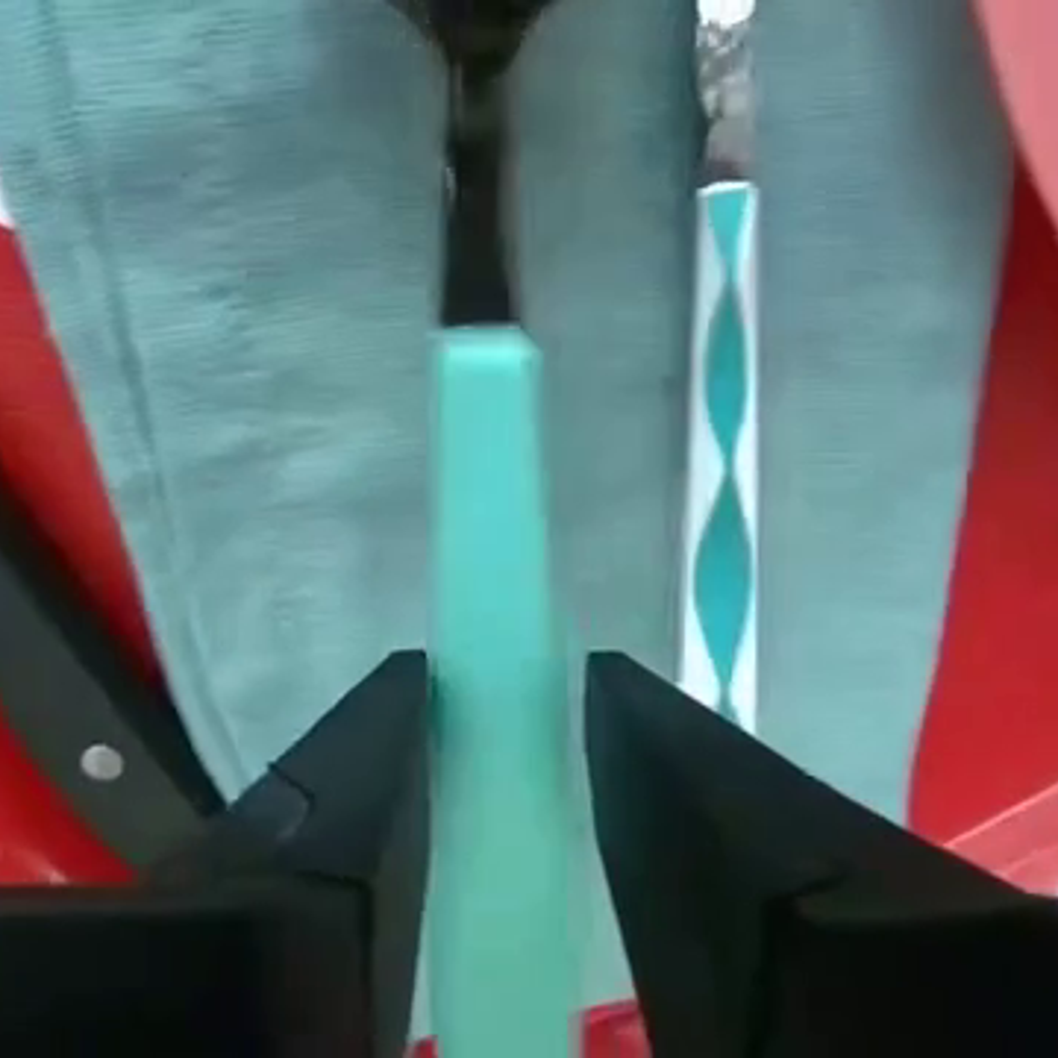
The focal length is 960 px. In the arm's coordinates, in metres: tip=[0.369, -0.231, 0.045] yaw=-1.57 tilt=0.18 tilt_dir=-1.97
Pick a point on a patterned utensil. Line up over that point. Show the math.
Patterned utensil: pixel (727, 442)
Spot straight below the gripper: (520, 702)
Offset right in the picture ≈ 0.033 m
Offset up in the picture ≈ 0.022 m
Picture right, in the arm's axes = (cos(yaw), sin(yaw)) = (cos(-1.57), sin(-1.57)) = (0.001, -1.000)
Picture up, in the arm's axes = (-sin(yaw), cos(yaw)) = (1.000, 0.001)
Move = offset right · picture right + offset up · picture up = 0.033 · (0.001, -1.000) + 0.022 · (1.000, 0.001) = (0.022, -0.033) m
New position = tip + move = (0.369, -0.231) + (0.022, -0.033) = (0.391, -0.264) m
Distance to move = √(0.022² + (-0.033)²) = 0.040 m
Already lined up (within 0.02 m)? 0.040 ≥ 0.02, so no
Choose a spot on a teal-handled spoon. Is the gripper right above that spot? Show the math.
Teal-handled spoon: pixel (486, 589)
Spot straight below the gripper: (520, 702)
Offset right in the picture ≈ -0.006 m
Offset up in the picture ≈ 0.018 m
Picture right, in the arm's axes = (cos(yaw), sin(yaw)) = (cos(-1.57), sin(-1.57)) = (0.001, -1.000)
Picture up, in the arm's axes = (-sin(yaw), cos(yaw)) = (1.000, 0.001)
Move = offset right · picture right + offset up · picture up = -0.006 · (0.001, -1.000) + 0.018 · (1.000, 0.001) = (0.018, 0.006) m
New position = tip + move = (0.369, -0.231) + (0.018, 0.006) = (0.387, -0.225) m
Distance to move = √(0.018² + 0.006²) = 0.019 m
Lined up (within 0.02 m)? 0.019 < 0.02, so yes
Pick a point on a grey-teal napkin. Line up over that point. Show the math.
Grey-teal napkin: pixel (248, 351)
Spot straight below the gripper: (520, 702)
Offset right in the picture ≈ -0.028 m
Offset up in the picture ≈ 0.035 m
Picture right, in the arm's axes = (cos(yaw), sin(yaw)) = (cos(-1.57), sin(-1.57)) = (0.001, -1.000)
Picture up, in the arm's axes = (-sin(yaw), cos(yaw)) = (1.000, 0.001)
Move = offset right · picture right + offset up · picture up = -0.028 · (0.001, -1.000) + 0.035 · (1.000, 0.001) = (0.035, 0.028) m
New position = tip + move = (0.369, -0.231) + (0.035, 0.028) = (0.404, -0.203) m
Distance to move = √(0.035² + 0.028²) = 0.045 m
Already lined up (within 0.02 m)? 0.045 ≥ 0.02, so no
